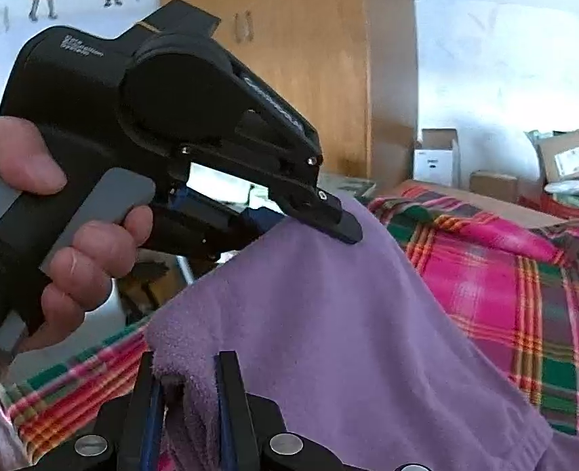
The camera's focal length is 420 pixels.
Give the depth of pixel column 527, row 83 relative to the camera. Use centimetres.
Somewhere near 131.4 cm.
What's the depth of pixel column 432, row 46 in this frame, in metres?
It's about 1.474 m away.
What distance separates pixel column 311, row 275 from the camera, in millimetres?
186 mm from the camera.
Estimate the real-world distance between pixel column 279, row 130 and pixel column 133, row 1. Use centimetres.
My estimate is 153.5 cm.
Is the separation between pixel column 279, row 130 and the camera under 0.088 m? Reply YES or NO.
NO.
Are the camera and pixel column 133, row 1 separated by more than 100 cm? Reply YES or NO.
YES.
